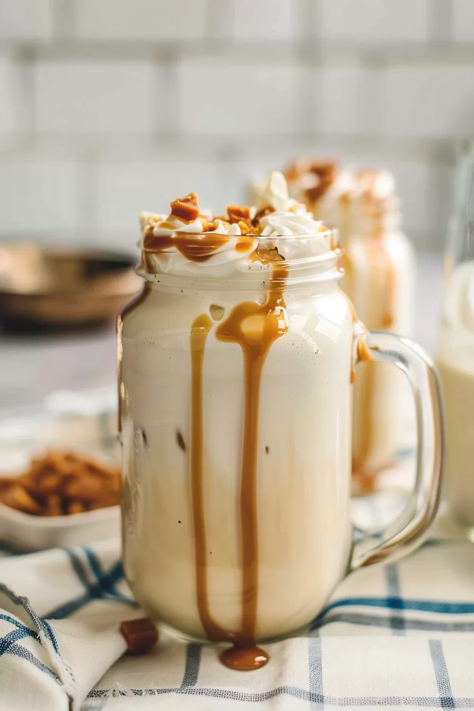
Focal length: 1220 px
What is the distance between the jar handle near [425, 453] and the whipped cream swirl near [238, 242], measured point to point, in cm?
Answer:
10.5
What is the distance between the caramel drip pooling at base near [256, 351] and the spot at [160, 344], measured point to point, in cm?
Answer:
3.1
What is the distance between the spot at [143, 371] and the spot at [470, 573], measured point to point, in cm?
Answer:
15.9
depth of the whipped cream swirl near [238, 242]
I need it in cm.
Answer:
38.9
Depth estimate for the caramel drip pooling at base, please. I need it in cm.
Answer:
39.0
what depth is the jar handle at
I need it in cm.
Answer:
42.9
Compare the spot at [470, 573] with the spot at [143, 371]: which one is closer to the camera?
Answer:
spot at [143, 371]
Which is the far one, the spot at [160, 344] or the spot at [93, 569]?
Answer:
spot at [93, 569]
